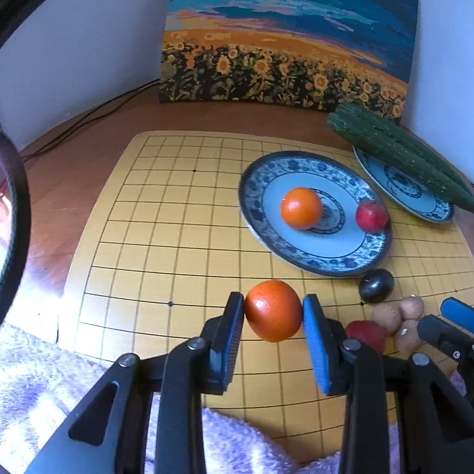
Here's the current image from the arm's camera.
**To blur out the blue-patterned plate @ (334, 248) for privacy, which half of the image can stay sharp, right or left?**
left

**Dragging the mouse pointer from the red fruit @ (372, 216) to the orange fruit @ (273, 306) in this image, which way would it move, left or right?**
left

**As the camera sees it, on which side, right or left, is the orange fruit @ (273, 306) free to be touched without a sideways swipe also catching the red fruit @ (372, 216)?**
left

